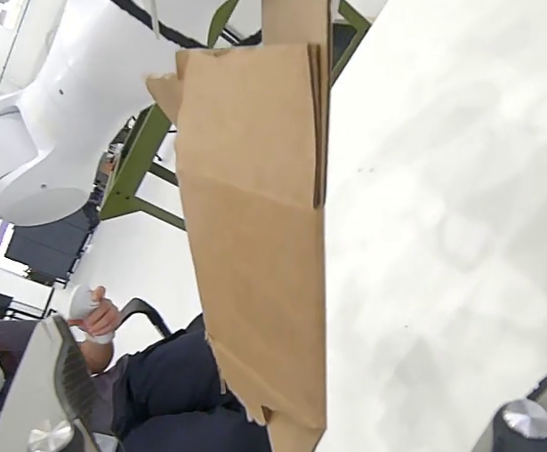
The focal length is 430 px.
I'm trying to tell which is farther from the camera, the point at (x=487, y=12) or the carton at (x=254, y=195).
point at (x=487, y=12)
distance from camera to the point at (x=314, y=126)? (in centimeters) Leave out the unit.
11
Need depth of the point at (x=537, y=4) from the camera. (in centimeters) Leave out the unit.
37
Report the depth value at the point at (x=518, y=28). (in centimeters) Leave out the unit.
38
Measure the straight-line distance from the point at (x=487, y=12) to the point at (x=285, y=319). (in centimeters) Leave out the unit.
43
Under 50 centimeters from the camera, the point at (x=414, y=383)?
yes
